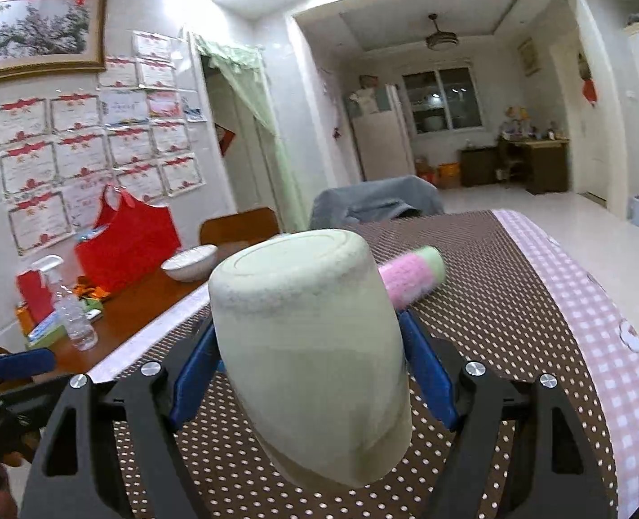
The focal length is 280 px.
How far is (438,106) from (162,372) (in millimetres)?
5201

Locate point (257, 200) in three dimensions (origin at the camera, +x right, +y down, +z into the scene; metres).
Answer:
(-0.578, -0.549, 2.500)

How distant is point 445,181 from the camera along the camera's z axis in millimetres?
4234

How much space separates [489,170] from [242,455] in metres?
4.837

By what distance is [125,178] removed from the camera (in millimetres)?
980

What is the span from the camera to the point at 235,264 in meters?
0.094

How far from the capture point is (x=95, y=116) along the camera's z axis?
0.789 metres

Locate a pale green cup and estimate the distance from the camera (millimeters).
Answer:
[308, 351], 74 millimeters

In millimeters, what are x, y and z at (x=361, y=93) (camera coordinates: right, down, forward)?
(594, -2273, 3300)

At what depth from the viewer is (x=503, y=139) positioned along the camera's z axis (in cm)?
338.4

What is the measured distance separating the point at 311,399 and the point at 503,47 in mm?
5633

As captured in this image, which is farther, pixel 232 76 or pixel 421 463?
pixel 232 76

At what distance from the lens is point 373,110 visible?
3.349 metres

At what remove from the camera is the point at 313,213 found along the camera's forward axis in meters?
1.099

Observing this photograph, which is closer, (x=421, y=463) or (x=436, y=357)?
(x=436, y=357)

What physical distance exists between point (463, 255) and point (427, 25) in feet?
13.887

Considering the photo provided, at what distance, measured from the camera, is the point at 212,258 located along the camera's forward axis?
71.1cm

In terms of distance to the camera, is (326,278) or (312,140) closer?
(326,278)
